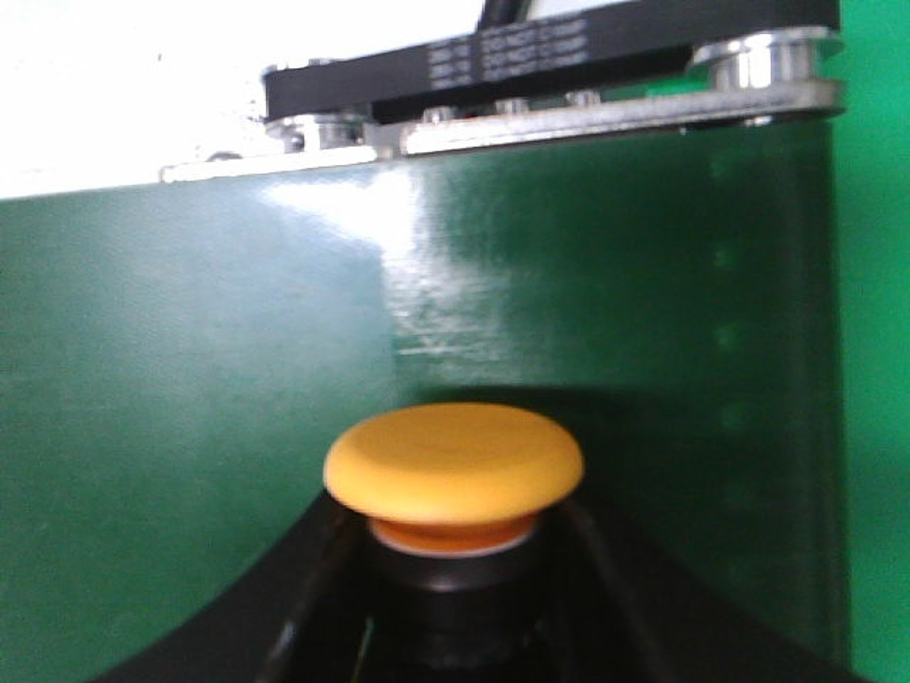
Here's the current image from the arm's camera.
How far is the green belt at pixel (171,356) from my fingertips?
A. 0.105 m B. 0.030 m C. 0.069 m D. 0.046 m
C.

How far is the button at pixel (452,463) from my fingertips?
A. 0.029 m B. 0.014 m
A.

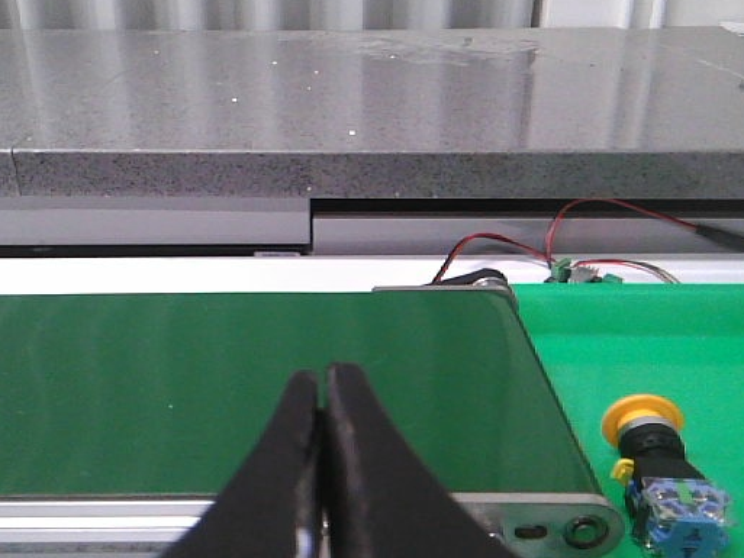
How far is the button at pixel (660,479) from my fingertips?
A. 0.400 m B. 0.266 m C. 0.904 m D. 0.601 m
B.

